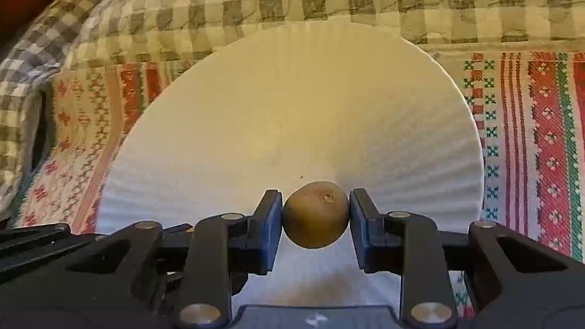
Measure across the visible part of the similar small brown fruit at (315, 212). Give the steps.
Real span ~ 2.3 cm
Endpoints: (315, 182), (315, 249)
Span in the image = 249 - 182 = 67 px
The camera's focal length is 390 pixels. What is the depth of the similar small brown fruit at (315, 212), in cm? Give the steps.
Distance = focal length * real span / span in the image = 390 * 2.3 / 67 = 13.4 cm
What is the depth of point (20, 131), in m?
0.303
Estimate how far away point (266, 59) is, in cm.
24.7
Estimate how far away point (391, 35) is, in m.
0.212
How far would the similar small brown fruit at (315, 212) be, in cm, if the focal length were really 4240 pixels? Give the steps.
Distance = focal length * real span / span in the image = 4240 * 2.3 / 67 = 145.6 cm
